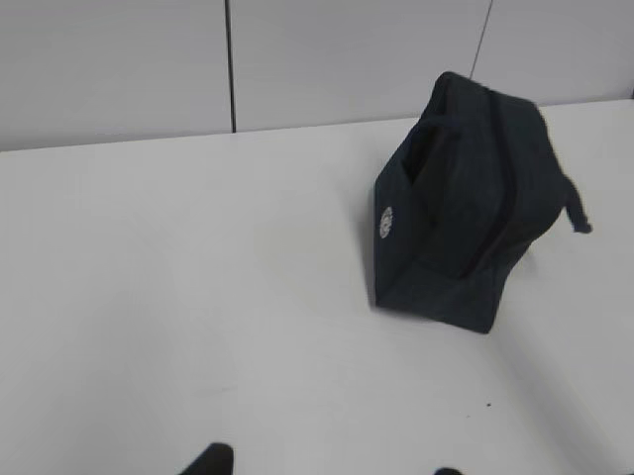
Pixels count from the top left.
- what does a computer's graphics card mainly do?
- it mainly handles rendering images and video for the display.
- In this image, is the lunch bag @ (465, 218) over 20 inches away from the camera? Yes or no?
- No
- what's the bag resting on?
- it's resting on a white tabletop-like surface.
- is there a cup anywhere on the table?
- no, there's no cup in view.
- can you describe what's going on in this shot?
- a dark fabric bag sits on a plain white surface, towards the right, with pale panels behind it. the dark tips of what look like the gripper's fingers poke in at the bottom edge. the rest of the surface is mostly empty apart from a tiny dark speck.
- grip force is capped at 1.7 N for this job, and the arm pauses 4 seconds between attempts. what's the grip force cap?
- the grip force is capped at 1.7 N.
